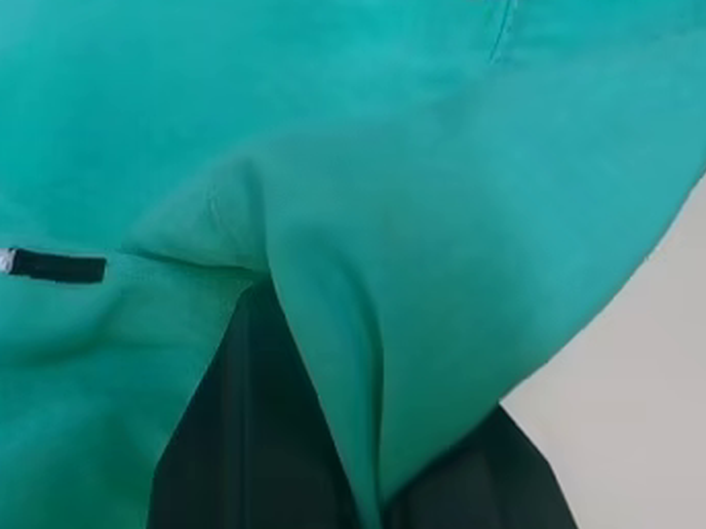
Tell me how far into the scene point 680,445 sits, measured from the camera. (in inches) Its depth is about 5.7 in.
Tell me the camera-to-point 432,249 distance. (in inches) Approximately 2.9 in.
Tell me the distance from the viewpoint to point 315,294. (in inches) 2.7 in or so.
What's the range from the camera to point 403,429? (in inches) That's 2.6 in.
